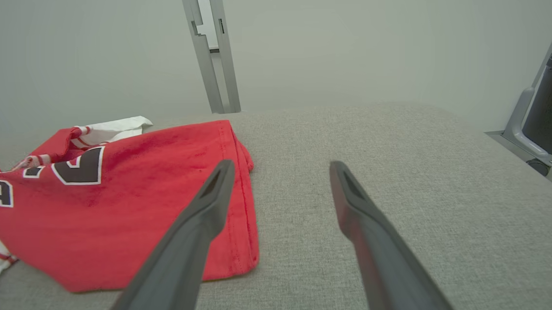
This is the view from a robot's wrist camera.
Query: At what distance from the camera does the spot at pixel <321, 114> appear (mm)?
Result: Roughly 412 millimetres.
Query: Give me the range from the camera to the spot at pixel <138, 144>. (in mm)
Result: Close to 265 millimetres.
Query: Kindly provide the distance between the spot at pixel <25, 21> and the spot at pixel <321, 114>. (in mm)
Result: Best guess: 834 millimetres.
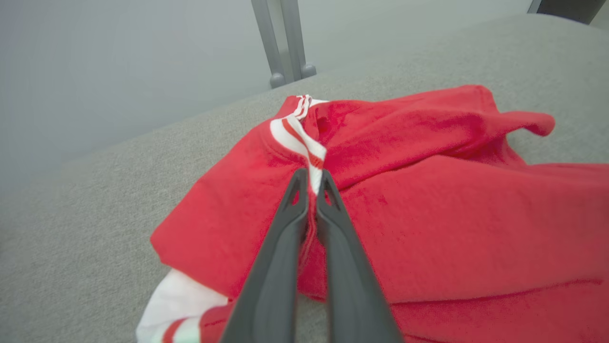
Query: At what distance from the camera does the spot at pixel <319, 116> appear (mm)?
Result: Roughly 211 millimetres.
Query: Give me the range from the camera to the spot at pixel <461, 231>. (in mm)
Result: Close to 126 millimetres.
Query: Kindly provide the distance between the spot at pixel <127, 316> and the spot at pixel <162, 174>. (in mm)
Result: Best guess: 130 millimetres.
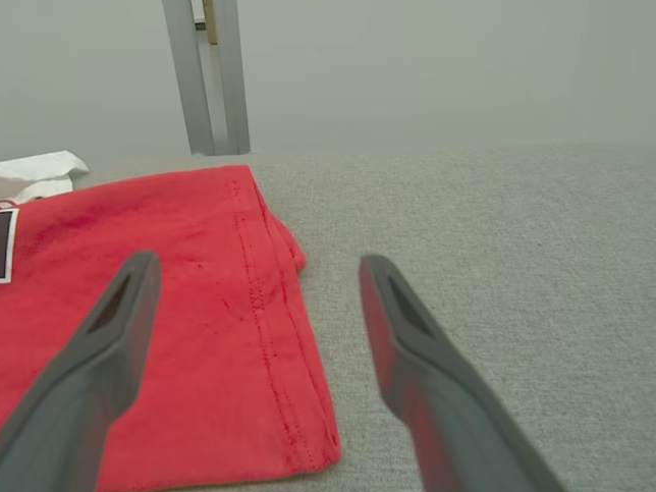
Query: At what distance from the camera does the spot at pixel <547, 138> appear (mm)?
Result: Roughly 782 millimetres.
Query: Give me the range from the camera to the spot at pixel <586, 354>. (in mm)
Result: Close to 254 millimetres.
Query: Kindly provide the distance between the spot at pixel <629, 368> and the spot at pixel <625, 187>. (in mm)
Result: Best guess: 193 millimetres.
